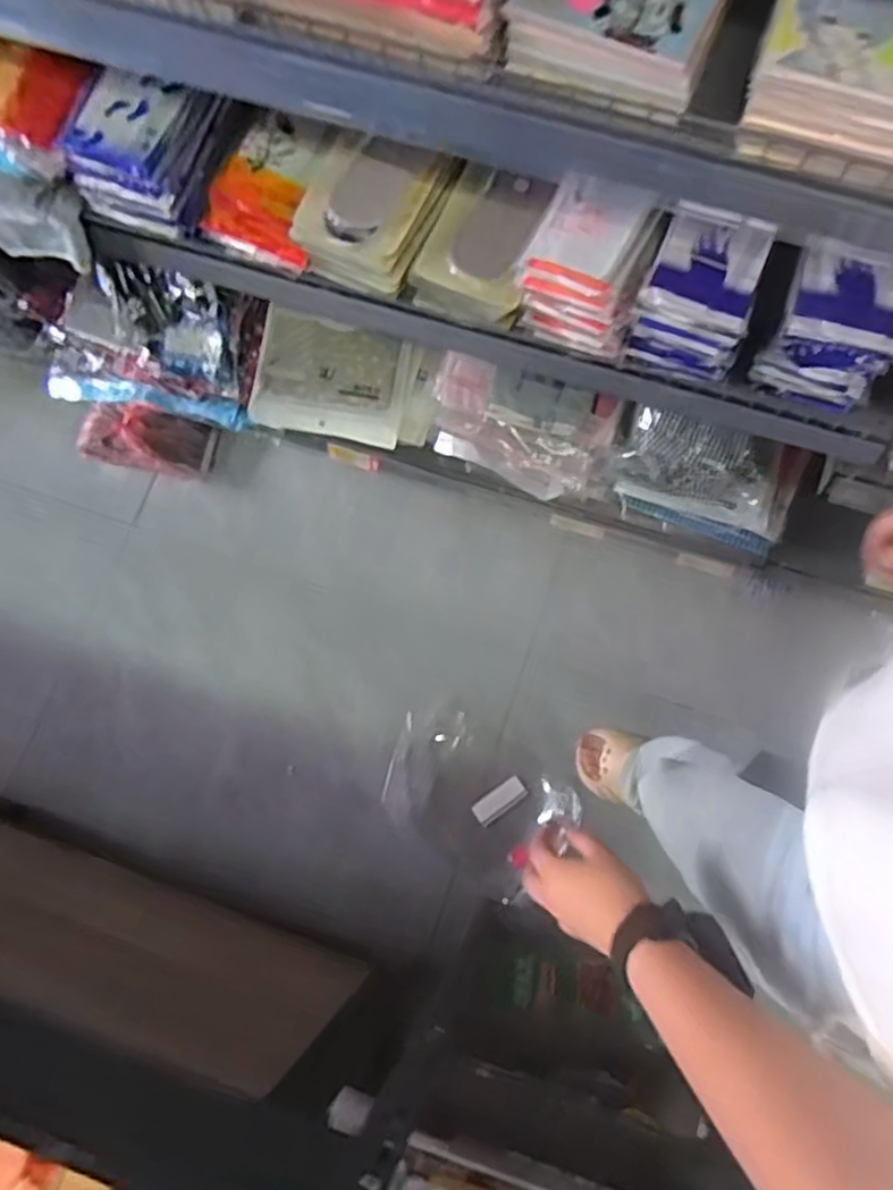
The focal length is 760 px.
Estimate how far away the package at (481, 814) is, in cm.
132.4
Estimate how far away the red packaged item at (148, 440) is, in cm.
143.3
